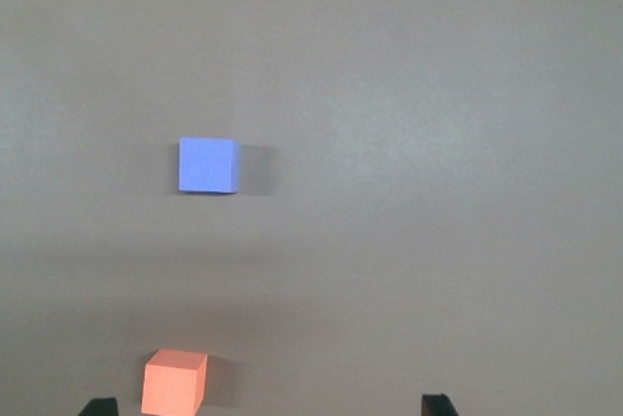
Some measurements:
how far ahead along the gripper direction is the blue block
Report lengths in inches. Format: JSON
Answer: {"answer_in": 16.7}
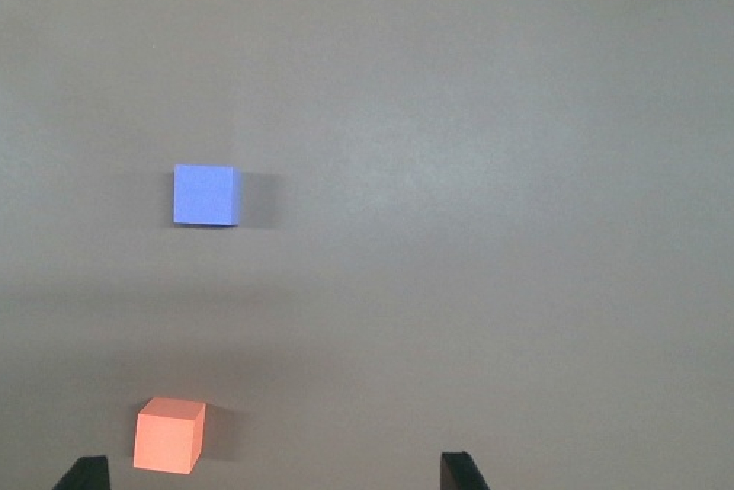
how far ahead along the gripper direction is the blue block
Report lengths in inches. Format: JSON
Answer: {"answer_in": 16.5}
